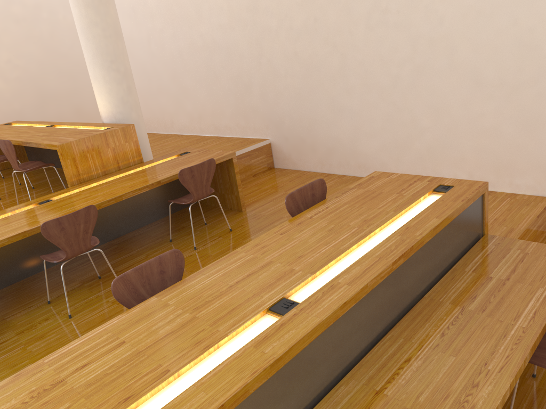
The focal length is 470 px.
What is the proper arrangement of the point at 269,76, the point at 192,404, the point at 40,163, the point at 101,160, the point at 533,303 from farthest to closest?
the point at 269,76
the point at 40,163
the point at 101,160
the point at 533,303
the point at 192,404

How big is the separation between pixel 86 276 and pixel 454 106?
3443 mm

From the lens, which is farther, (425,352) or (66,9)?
(66,9)

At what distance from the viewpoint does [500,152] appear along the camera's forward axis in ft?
13.3

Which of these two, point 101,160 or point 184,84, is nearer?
point 101,160

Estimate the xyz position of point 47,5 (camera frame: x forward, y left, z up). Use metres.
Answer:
(7.23, 3.45, 3.05)

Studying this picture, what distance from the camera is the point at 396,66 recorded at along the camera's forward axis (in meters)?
4.41

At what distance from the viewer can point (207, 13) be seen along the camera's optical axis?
5874 mm

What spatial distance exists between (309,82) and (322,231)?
3.10m

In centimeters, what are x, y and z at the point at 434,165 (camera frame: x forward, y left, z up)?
(450, -154, 37)

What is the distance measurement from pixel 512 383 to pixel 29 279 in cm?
363

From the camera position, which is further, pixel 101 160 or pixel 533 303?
pixel 101 160

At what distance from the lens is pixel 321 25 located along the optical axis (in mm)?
4811

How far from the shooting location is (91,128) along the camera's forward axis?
4.87 m

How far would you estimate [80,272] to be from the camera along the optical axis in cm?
389

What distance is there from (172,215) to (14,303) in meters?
1.72

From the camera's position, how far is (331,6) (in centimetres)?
465

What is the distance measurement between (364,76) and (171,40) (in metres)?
3.13

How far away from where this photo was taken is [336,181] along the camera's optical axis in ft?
16.8

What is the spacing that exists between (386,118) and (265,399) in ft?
12.0

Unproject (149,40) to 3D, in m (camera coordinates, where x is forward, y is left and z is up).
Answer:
(6.88, 1.80, 2.39)

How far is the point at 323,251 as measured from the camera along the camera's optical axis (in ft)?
7.34

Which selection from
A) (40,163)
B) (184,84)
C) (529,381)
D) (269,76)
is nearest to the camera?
(529,381)
